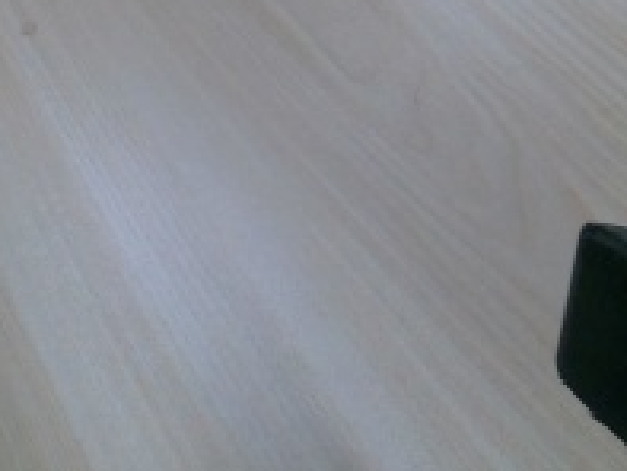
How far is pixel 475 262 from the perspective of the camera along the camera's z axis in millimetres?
196

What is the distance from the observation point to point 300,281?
0.187m

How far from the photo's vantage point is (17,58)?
0.704ft

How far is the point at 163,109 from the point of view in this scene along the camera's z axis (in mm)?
210

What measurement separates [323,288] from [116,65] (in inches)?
3.96

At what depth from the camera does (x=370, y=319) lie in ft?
0.603

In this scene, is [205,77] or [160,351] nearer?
[160,351]

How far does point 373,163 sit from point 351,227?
0.023m

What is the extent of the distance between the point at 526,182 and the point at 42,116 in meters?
0.145

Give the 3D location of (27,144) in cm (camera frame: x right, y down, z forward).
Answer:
(-8.7, -2.8, 19.8)

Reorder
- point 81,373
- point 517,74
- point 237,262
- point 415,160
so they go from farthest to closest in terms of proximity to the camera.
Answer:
point 517,74
point 415,160
point 237,262
point 81,373

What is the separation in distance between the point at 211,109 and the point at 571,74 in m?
0.114

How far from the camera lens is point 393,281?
0.190 m

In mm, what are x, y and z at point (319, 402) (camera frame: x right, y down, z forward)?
(1, 40, 172)

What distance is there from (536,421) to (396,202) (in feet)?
0.217

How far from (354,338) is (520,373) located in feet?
0.132

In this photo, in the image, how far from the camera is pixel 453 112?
22.2cm

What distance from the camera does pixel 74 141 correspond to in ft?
0.659

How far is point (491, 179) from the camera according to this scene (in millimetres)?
210

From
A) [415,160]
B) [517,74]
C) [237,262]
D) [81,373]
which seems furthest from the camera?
[517,74]

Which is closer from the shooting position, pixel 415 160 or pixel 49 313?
pixel 49 313

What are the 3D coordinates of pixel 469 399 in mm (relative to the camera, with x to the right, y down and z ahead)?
(36, 39, 177)

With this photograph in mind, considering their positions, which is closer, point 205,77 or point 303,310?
point 303,310
